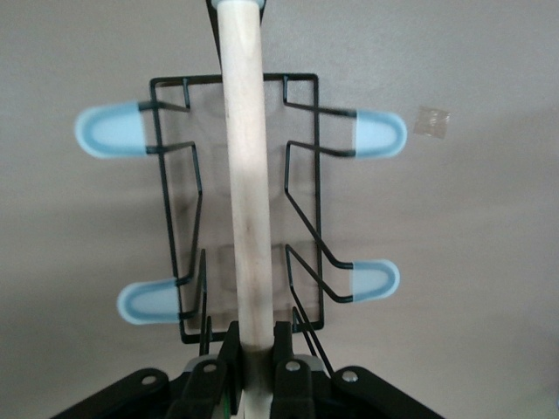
**Question:** Camera-to-spot at pixel x=398, y=50 range in cm? No need to be exact. Answer in JSON.
**Answer:** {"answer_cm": 28}

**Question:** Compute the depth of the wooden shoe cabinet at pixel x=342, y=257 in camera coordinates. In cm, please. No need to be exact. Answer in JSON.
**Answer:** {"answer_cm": null}

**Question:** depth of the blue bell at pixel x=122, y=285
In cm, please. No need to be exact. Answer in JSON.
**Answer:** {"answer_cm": null}

